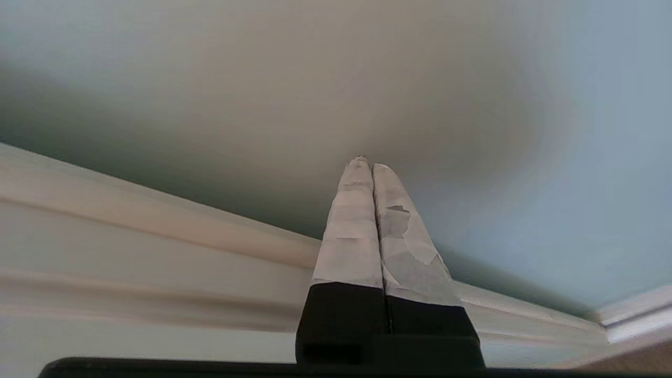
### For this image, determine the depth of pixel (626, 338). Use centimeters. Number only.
46.9

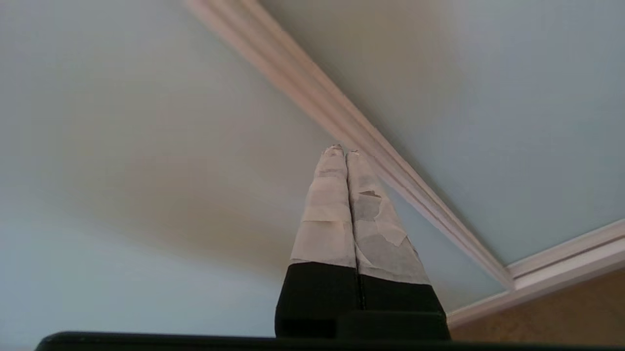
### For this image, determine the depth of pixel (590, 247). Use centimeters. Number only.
53.4

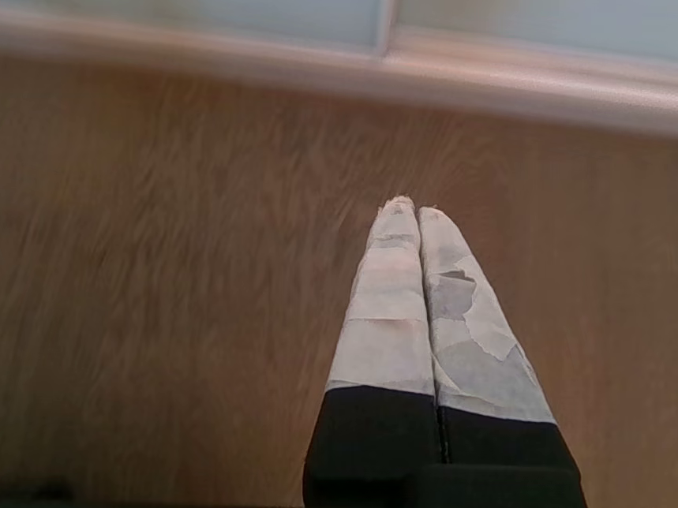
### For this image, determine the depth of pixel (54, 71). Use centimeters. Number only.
77.9

